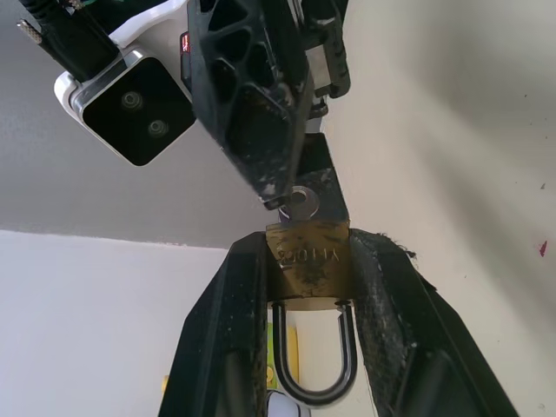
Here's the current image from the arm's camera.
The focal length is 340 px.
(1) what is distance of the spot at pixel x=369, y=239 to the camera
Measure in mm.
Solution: I'd estimate 87 mm.
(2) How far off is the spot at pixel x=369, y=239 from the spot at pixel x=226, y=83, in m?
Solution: 0.051 m or so.
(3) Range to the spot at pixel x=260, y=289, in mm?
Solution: About 70 mm.
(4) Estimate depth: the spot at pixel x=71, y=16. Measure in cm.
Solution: Roughly 12.1 cm.
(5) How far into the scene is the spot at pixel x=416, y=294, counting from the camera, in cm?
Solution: Depth: 6.6 cm.
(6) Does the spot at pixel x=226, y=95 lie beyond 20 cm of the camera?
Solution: No.
